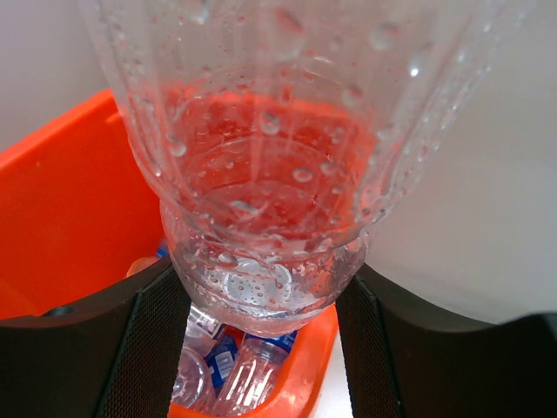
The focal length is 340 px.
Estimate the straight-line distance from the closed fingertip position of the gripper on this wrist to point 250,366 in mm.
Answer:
238

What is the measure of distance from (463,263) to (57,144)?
1.760 feet

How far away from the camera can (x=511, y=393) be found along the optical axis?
39 millimetres

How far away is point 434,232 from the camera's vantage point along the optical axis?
493mm

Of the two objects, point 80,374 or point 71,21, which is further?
point 71,21

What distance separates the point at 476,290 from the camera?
20.76 inches

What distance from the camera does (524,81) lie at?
12.86 inches

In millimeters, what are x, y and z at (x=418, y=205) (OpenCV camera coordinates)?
(195, -13, 474)

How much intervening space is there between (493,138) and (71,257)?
47.1 centimetres

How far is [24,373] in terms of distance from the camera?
0.053 meters

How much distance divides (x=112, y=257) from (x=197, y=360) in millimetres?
157

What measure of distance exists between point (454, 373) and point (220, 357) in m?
0.354

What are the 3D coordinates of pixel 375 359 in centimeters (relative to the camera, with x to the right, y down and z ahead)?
(2.3, 3.5, 8.1)

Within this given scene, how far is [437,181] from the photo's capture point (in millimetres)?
437

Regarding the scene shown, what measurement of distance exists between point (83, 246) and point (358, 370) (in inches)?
13.81

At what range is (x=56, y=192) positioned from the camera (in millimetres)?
319

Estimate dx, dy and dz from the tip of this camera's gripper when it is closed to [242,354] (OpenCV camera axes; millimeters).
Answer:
(-31, 129, 202)

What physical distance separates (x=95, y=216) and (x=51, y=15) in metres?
0.301

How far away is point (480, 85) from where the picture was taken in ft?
1.130

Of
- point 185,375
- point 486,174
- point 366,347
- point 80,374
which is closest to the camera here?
point 80,374

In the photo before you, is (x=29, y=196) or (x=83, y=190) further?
(x=83, y=190)

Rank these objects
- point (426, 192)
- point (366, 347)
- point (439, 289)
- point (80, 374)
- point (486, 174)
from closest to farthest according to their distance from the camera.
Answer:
point (80, 374)
point (366, 347)
point (486, 174)
point (426, 192)
point (439, 289)

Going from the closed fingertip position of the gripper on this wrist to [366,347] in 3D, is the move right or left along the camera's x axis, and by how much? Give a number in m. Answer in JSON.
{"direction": "right", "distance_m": 0.030}

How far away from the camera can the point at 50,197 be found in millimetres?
316

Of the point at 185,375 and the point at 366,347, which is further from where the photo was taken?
the point at 185,375

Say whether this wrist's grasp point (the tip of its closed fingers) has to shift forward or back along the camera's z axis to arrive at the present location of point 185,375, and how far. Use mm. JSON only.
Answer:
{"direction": "forward", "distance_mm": 192}

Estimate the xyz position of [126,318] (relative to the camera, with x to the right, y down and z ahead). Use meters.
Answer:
(-0.037, 0.025, 0.081)
